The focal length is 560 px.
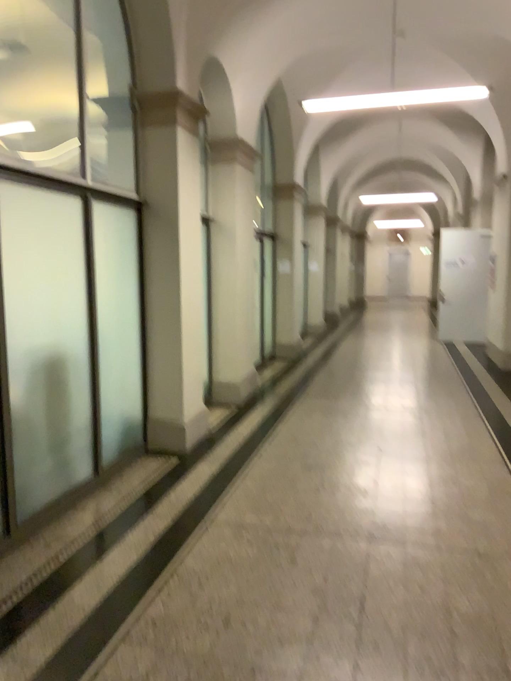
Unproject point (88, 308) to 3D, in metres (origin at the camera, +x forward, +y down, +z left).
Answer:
(3.98, -0.17, 1.18)

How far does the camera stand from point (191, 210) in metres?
4.94

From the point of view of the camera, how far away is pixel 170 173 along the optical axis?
475 cm

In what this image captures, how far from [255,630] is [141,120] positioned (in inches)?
156

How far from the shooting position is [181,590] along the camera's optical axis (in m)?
2.92

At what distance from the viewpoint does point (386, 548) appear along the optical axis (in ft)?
11.1

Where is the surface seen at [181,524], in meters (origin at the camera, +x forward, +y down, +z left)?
(3.71, 1.26, 0.48)

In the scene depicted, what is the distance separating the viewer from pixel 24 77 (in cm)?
322

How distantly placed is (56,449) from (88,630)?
4.43 ft

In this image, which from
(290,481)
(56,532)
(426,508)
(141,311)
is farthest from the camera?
(141,311)

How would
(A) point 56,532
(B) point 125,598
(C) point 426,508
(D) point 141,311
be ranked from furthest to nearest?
(D) point 141,311
(C) point 426,508
(A) point 56,532
(B) point 125,598

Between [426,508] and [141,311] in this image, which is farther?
[141,311]

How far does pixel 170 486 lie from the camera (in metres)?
4.37

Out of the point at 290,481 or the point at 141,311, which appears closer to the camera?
the point at 290,481

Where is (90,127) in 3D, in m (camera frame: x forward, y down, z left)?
(3.96, -1.44, 1.15)

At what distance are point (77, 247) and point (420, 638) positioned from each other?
305 cm

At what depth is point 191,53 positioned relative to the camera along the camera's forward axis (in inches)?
190

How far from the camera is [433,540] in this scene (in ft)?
11.5

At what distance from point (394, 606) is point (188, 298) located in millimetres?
3027

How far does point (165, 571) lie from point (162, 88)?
12.2ft

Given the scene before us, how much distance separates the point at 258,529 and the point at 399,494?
1.19 m

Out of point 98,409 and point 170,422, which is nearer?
point 98,409

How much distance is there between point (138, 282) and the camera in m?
4.81
